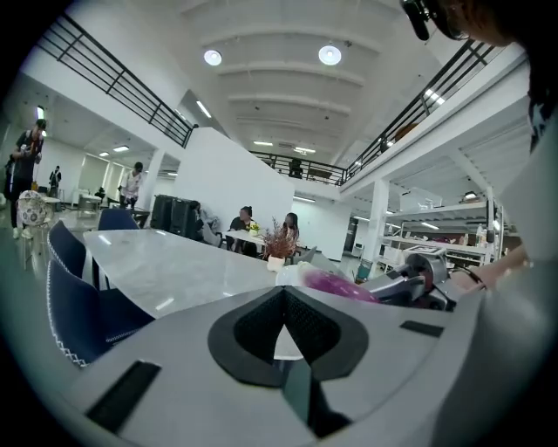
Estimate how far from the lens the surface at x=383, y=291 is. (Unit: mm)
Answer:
~141 mm.
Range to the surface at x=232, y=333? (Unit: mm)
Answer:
~48 mm.
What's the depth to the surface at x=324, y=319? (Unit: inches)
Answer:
~2.4 in.
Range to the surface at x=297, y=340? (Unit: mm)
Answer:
~79 mm.
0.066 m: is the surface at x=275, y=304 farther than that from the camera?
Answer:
Yes.
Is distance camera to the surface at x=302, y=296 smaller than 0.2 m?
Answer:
Yes.
